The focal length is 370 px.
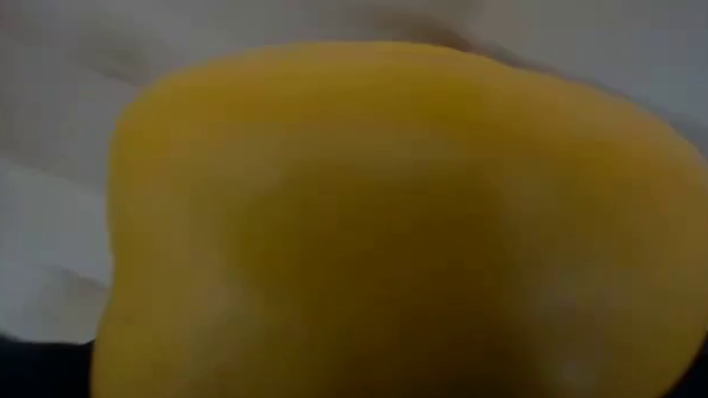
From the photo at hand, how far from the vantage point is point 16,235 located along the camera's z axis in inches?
6.67

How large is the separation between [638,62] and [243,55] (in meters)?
0.118

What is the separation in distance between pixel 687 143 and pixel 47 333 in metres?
0.287

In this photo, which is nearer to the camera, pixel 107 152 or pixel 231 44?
pixel 231 44

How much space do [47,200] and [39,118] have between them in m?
0.036

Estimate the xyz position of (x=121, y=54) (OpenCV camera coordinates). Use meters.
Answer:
(-0.079, -0.049, 0.128)

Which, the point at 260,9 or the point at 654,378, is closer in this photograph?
the point at 654,378

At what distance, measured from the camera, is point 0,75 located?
13.8cm

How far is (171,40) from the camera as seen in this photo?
124 millimetres

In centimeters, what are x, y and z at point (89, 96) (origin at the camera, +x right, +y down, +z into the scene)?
(-9.6, -3.7, 13.6)

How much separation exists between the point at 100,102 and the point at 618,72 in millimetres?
171

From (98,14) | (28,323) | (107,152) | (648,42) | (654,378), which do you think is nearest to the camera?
(654,378)

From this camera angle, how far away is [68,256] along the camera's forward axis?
17.0cm

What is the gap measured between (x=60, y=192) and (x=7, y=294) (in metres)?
0.077

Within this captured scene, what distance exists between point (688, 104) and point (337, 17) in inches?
4.20

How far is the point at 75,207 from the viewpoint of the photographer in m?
0.158

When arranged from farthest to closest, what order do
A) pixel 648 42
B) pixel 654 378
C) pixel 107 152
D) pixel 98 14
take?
1. pixel 107 152
2. pixel 98 14
3. pixel 648 42
4. pixel 654 378

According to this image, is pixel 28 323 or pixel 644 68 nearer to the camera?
pixel 644 68

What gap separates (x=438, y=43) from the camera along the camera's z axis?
0.112 m

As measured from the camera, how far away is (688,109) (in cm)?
10.8

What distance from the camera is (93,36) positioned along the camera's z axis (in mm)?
127

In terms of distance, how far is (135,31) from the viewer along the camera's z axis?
12.4cm

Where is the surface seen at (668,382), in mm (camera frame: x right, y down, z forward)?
(49, 28, 56)
